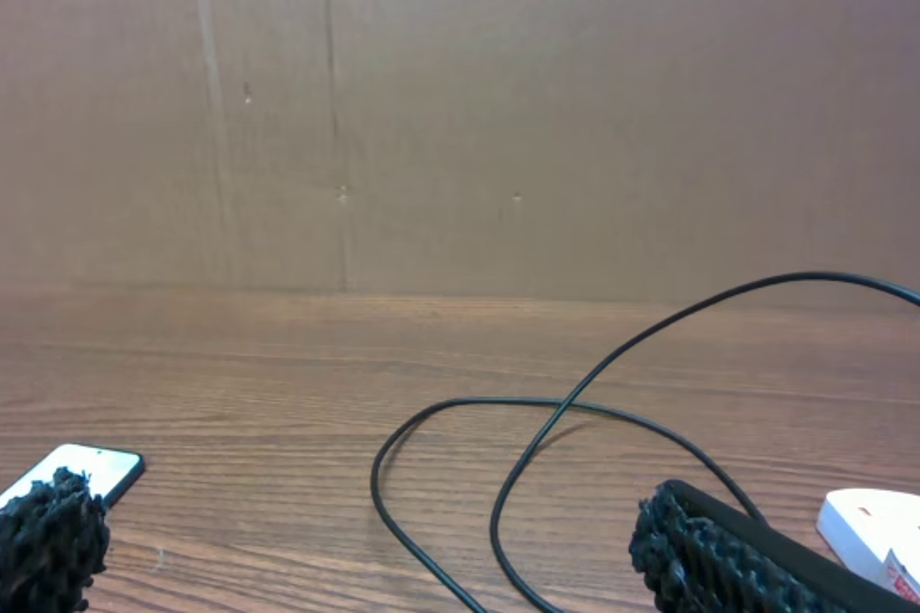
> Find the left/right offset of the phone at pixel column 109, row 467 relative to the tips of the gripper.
left 19.0 cm
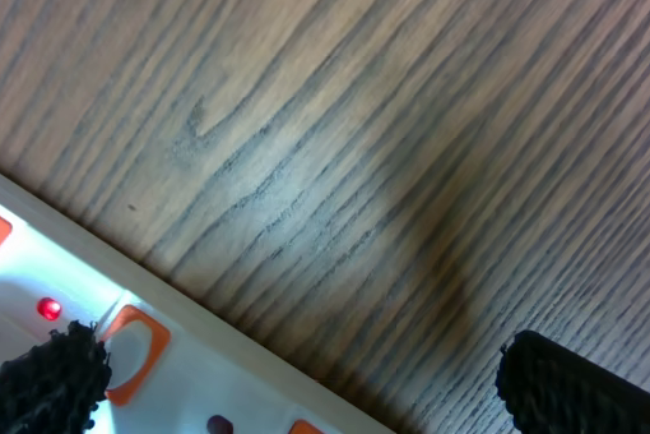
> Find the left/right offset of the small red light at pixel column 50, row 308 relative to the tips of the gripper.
left 6.8 cm
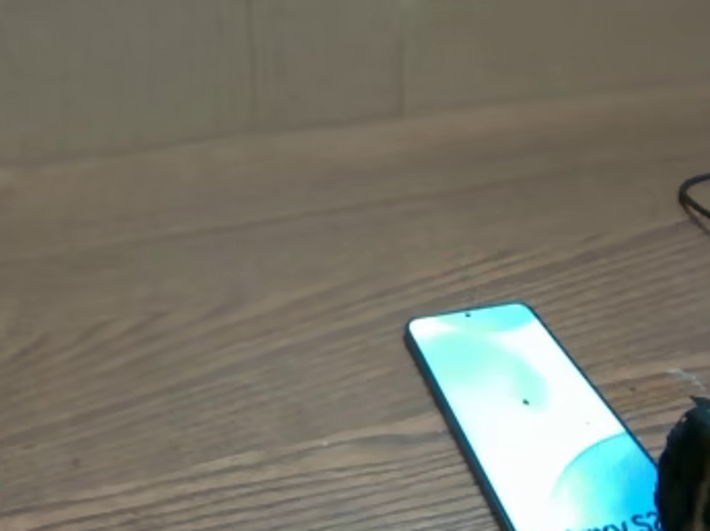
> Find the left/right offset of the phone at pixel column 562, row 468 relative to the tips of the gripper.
right 11.3 cm
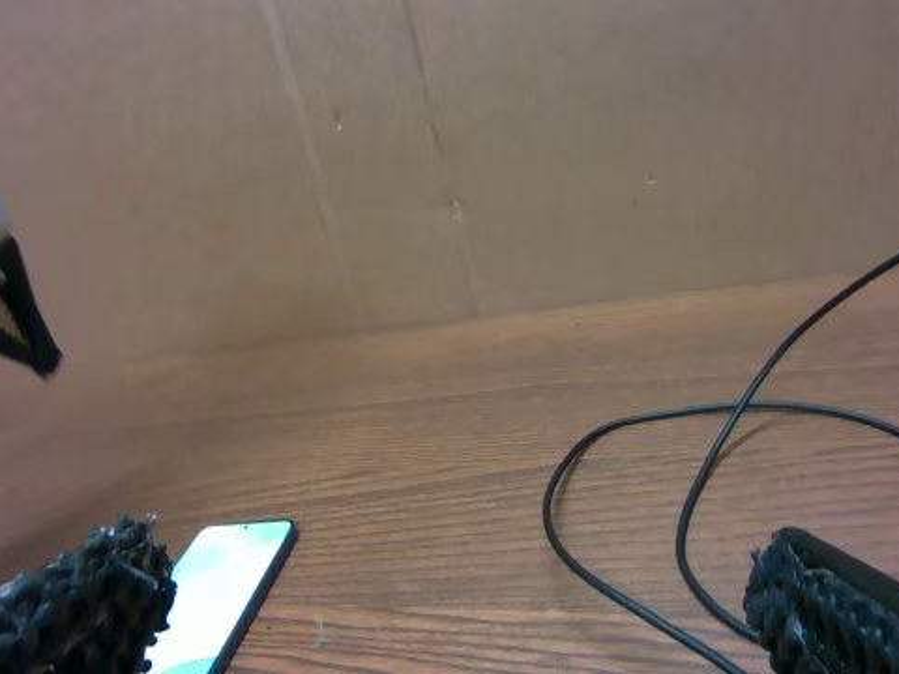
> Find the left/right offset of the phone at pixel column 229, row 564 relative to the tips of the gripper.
left 15.3 cm
